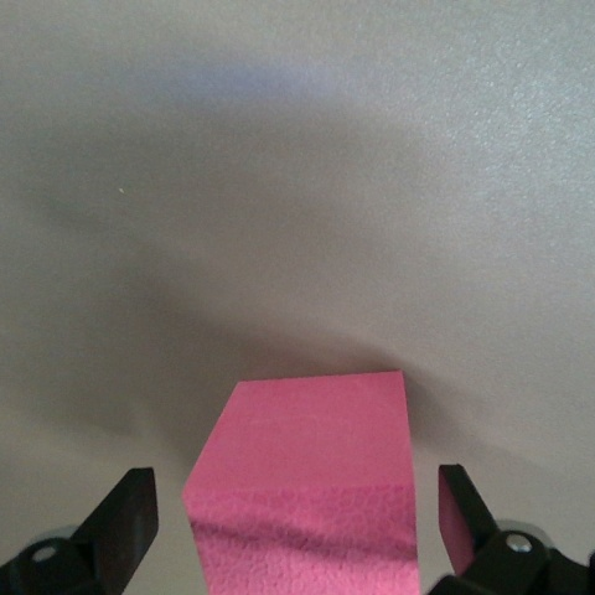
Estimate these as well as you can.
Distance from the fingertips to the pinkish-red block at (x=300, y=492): 48 mm.
